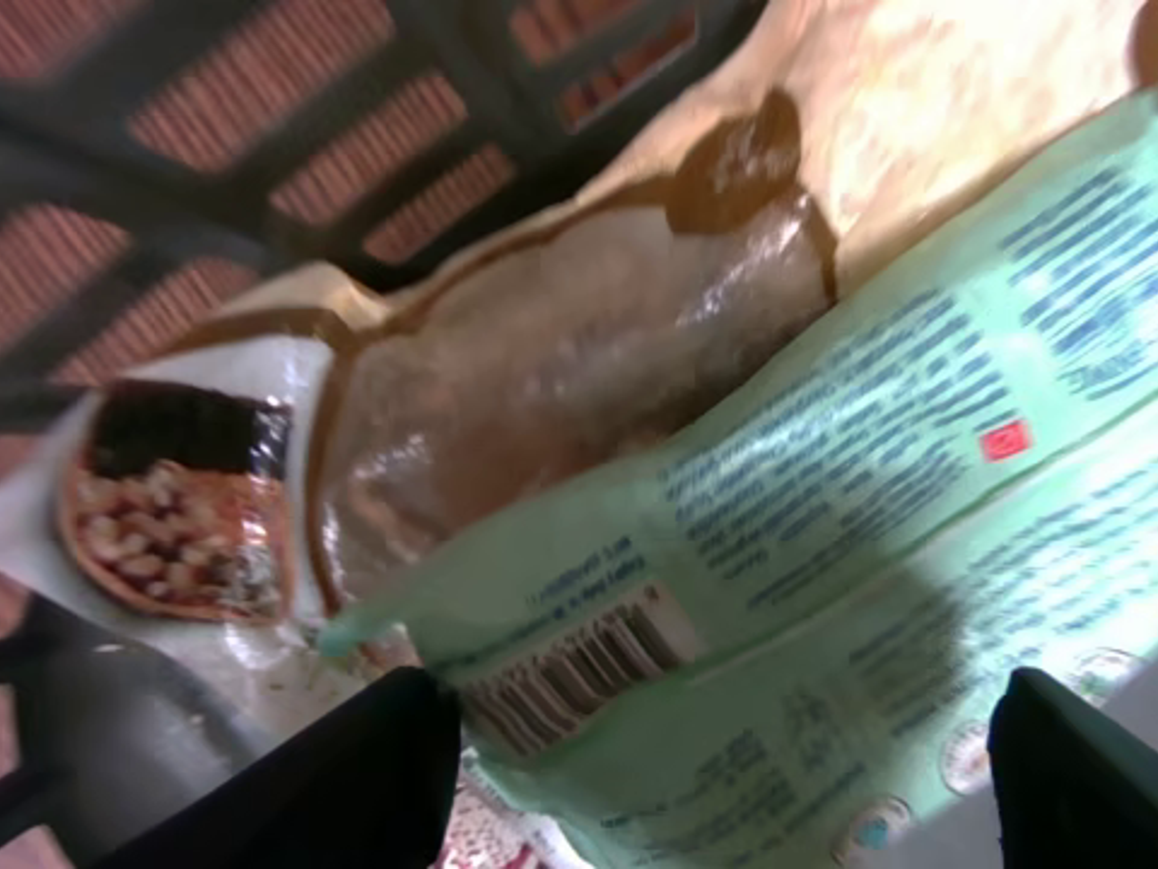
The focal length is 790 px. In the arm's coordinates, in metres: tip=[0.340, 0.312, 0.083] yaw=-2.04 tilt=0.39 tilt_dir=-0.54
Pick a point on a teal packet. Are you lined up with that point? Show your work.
Teal packet: pixel (729, 628)
Where the gripper would land: (689, 713)
Offset right in the image ≈ 0.005 m
Offset up in the image ≈ 0.010 m
Image right, in the arm's axes = (cos(yaw), sin(yaw)) = (cos(-2.04), sin(-2.04)) = (-0.452, -0.892)
Image up, in the arm's axes = (-sin(yaw), cos(yaw)) = (0.892, -0.452)
Move = offset right × image right + offset up × image up = 0.005 × (-0.452, -0.892) + 0.010 × (0.892, -0.452) = (0.007, -0.009) m
Target = tip + move = (0.340, 0.312) + (0.007, -0.009) = (0.347, 0.303) m
Distance to move = √(0.007² + (-0.009)²) = 0.011 m
Lined up (within 0.02 m)? 0.011 < 0.02, so yes
